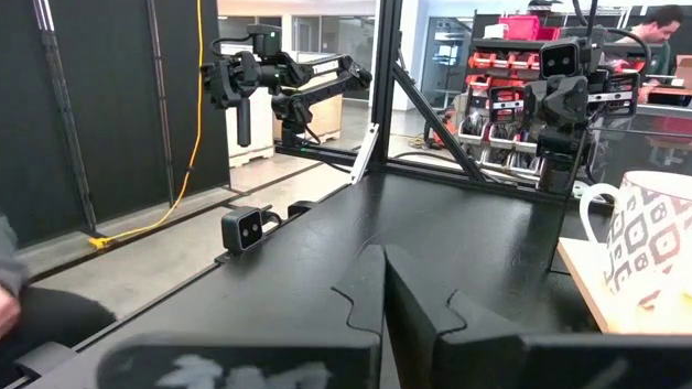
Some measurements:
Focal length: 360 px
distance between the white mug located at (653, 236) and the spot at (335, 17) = 423 cm.
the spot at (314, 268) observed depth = 42 cm.
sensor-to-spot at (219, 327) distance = 32 cm.
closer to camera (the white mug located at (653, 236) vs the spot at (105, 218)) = The white mug located at (653, 236).
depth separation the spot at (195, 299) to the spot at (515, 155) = 171 cm.
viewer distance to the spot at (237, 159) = 326 cm.
